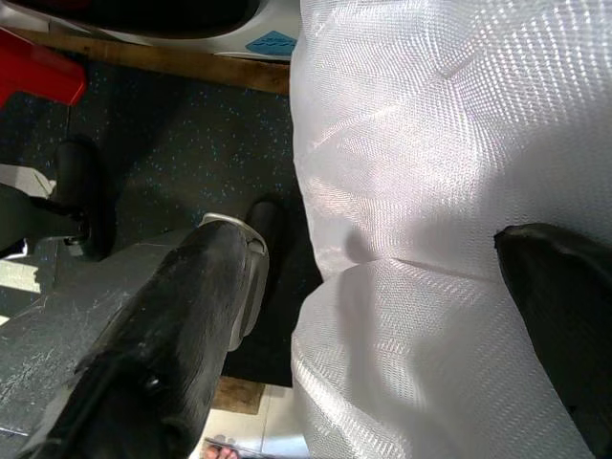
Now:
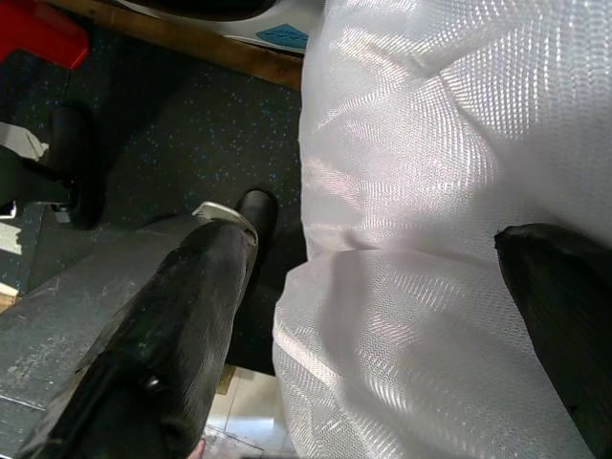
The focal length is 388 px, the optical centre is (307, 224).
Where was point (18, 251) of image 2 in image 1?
[37, 290]
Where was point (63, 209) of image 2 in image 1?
[75, 243]
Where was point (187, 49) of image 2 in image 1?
[181, 70]
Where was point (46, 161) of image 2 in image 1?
[54, 197]
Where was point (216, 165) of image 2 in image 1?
[221, 182]
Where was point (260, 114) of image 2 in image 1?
[259, 125]
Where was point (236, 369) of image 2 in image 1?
[266, 387]
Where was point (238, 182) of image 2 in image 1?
[245, 195]
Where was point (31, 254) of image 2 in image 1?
[49, 292]
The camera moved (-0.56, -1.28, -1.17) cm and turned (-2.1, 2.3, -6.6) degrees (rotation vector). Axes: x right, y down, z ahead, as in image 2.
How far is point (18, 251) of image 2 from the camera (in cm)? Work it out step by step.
Match in image 1: (37, 290)
Lens distortion: small
Without the rotation = (37, 290) rotated by (2.1, -2.3, 6.6) degrees = (9, 244)
Parallax in x = 9 - 18 = -9 px, too small to triangulate
Estimated depth: about 66.1 cm
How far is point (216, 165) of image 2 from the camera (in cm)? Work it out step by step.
Match in image 1: (221, 182)
Lens distortion: small
Without the rotation = (221, 182) rotated by (2.1, -2.3, 6.6) degrees = (210, 156)
Parallax in y = 156 - 165 = -9 px, too small to triangulate
Estimated depth: about 60.9 cm
